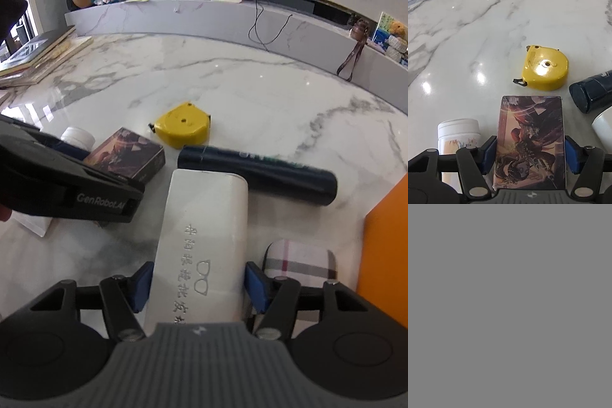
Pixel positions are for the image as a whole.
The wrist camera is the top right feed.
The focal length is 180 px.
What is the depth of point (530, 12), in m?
0.28
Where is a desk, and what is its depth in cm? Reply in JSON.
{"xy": [507, 16], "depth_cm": 27.0}
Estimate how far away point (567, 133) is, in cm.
16.9
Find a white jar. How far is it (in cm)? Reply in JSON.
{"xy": [459, 129], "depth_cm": 14.4}
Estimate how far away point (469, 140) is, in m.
0.14
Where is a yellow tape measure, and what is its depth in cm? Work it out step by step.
Location: (545, 71)
Opposite edges: (524, 63), (567, 74)
Size in pixels = sqrt((567 - 524)^2 + (74 - 63)^2) = 44 px
True size ≈ 4.8 cm
Depth = focal length * true size / size in pixels = 180 * 4.8 / 44 = 19.6 cm
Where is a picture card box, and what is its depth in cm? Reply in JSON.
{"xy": [531, 141], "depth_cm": 13.1}
